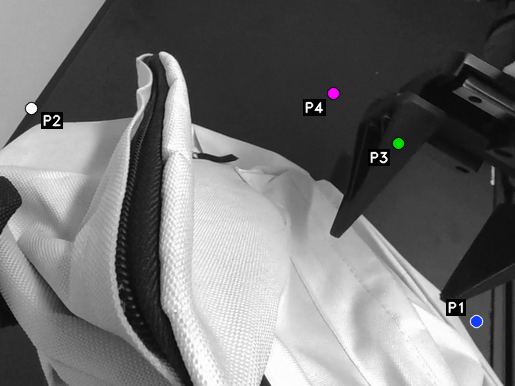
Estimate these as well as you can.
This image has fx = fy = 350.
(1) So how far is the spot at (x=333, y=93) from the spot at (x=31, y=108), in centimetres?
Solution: 51.3 cm
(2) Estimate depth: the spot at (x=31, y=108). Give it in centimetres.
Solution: 59.0 cm
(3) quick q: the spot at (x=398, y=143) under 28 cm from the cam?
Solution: Yes
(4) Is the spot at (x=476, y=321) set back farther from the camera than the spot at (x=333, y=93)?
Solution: No
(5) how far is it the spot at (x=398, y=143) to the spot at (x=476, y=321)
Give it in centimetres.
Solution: 30.7 cm
